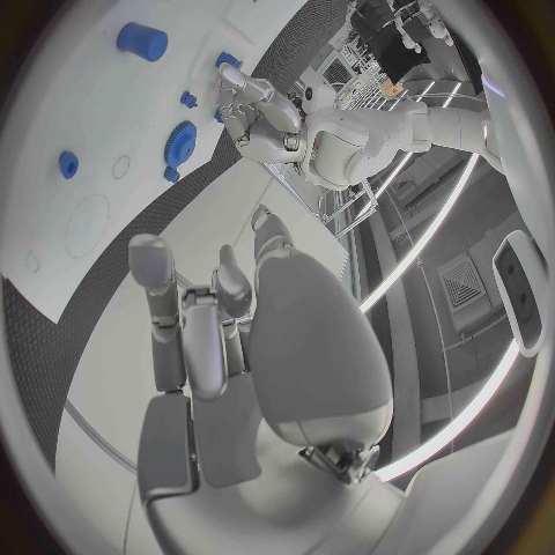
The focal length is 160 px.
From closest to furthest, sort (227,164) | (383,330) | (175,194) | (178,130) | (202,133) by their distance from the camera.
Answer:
(178,130), (202,133), (175,194), (227,164), (383,330)

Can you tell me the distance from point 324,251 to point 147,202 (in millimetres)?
1503

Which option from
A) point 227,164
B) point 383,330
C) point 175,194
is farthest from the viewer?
point 383,330

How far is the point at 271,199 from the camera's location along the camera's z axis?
4.485 feet

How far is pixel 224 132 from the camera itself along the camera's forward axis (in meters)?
0.308

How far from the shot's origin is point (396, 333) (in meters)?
2.010

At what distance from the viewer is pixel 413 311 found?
6.317ft

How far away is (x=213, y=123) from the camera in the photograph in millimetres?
230

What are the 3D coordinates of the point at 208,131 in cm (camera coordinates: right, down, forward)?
(-12.3, -22.7, 23.8)

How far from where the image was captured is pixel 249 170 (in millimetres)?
1300

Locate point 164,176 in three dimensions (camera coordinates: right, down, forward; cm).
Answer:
(-17.5, -13.2, 19.9)

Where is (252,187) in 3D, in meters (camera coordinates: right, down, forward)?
(-0.183, -0.661, 1.346)

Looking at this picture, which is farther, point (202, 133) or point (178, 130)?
point (202, 133)

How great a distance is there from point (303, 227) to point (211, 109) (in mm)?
1316

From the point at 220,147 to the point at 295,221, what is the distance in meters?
1.138

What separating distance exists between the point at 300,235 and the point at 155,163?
1373 millimetres

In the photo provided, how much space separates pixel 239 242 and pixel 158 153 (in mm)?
1193

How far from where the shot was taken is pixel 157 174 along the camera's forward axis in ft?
0.592

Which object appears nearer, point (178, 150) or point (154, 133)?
point (154, 133)

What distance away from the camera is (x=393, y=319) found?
213.0cm

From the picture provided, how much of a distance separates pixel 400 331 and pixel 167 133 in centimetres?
293.6

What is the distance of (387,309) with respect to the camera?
90.01 inches

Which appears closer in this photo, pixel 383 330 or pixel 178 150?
pixel 178 150
